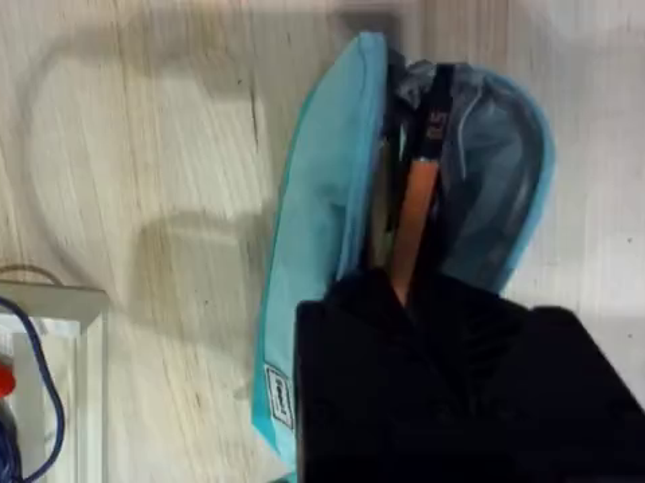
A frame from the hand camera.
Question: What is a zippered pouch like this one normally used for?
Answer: Holding pens and other stationery

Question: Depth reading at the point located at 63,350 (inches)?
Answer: 9.8 inches

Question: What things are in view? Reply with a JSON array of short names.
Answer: ["light blue zippered pouch", "orange and black pen", "black gripper", "pale wooden surface", "white frame or box edge", "dark blue cable", "red object"]

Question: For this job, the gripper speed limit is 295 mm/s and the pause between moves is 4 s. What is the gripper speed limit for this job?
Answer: 295 mm/s

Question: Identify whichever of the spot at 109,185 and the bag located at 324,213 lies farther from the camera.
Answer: the spot at 109,185

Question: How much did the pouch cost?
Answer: I can't tell the pouch's price from the photo.

